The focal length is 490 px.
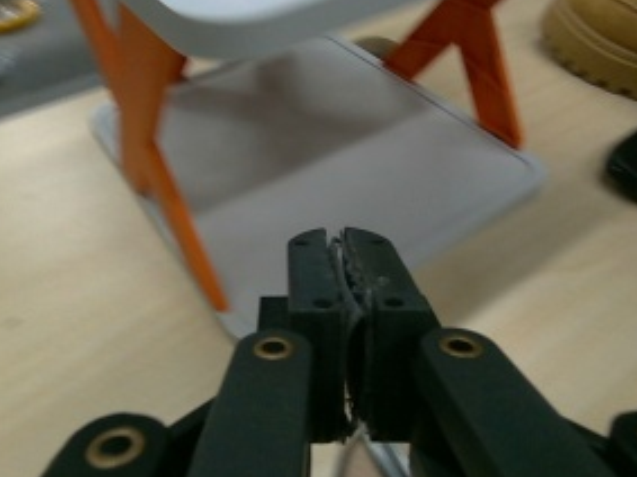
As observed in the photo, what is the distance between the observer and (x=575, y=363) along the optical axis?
0.797 feet

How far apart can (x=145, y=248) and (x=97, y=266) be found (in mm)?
27

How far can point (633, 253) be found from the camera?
29.2 centimetres

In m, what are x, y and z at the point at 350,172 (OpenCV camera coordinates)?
(0.020, -0.042, 0.314)

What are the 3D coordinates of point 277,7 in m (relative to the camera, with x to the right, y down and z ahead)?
(-0.012, -0.067, 0.141)

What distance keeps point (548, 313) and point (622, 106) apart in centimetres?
22.4

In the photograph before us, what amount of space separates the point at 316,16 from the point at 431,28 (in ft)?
0.714

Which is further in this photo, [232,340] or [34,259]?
[34,259]

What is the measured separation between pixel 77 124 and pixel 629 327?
370mm

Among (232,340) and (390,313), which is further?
(232,340)

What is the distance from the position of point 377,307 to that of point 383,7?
0.411 feet

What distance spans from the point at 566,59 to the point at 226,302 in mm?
357

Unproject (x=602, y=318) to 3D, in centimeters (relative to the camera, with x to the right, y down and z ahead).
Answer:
(14.8, 4.2, 26.1)

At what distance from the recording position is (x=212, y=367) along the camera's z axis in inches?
9.07

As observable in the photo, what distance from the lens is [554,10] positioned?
0.412 metres

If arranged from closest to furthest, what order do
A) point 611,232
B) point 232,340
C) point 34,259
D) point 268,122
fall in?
point 232,340, point 34,259, point 611,232, point 268,122

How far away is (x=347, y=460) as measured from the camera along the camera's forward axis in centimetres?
20.7

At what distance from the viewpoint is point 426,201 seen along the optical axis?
298 millimetres

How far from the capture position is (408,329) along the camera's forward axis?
7.7 cm

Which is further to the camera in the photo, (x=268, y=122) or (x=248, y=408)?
(x=268, y=122)

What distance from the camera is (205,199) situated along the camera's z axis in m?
0.295

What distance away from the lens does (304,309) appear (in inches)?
3.03

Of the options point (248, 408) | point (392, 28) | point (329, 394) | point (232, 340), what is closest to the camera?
point (248, 408)
